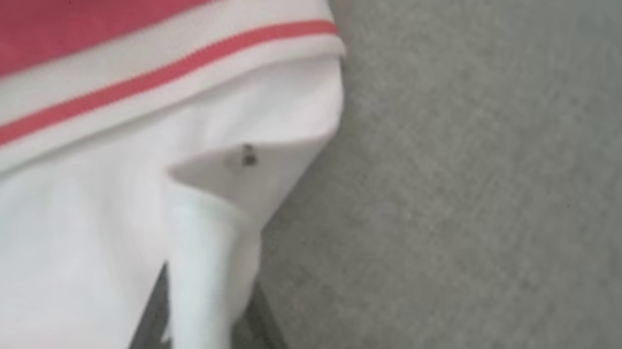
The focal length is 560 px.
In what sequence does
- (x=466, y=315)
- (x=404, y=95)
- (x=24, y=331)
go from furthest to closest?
1. (x=404, y=95)
2. (x=466, y=315)
3. (x=24, y=331)

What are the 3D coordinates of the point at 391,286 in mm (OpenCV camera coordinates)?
(15, 21, 108)

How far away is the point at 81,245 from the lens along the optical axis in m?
0.095

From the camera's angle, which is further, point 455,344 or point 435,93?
point 435,93

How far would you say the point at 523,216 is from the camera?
0.407 feet

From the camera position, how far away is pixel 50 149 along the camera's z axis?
100 mm

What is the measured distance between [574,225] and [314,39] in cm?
6.6

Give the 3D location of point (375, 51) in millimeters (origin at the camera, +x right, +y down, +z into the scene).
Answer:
(15, -29, 142)

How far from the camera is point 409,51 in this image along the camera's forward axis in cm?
14.4

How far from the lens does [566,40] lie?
0.158 metres

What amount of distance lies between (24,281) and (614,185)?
12.4 cm

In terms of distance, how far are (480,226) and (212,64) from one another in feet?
0.208

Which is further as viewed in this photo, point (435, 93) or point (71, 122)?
point (435, 93)

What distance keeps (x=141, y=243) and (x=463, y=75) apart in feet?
0.285

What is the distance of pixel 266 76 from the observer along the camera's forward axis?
121mm

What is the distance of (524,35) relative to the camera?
15.6cm

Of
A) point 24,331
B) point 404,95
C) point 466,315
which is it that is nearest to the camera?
point 24,331

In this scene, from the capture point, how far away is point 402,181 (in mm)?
122

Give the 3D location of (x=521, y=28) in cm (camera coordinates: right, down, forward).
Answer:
(5.2, -3.7, 15.7)

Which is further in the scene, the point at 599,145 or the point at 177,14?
the point at 599,145

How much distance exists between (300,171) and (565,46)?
0.083m

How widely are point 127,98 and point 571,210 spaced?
0.311ft

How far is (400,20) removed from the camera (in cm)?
15.0
